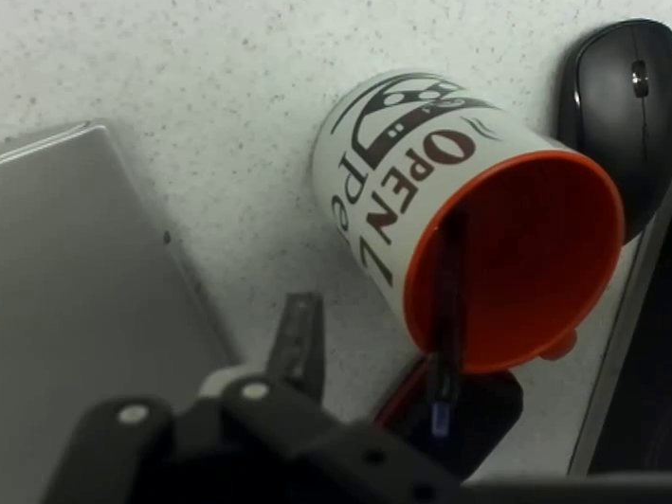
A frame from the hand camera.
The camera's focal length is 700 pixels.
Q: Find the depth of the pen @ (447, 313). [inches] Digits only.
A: 8.9
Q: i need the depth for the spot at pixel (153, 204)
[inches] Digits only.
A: 10.8
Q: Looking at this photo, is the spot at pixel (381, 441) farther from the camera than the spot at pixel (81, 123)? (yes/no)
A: No
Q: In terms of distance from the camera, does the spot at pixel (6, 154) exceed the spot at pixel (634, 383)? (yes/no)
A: No
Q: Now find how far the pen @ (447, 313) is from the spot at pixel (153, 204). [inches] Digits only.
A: 4.9
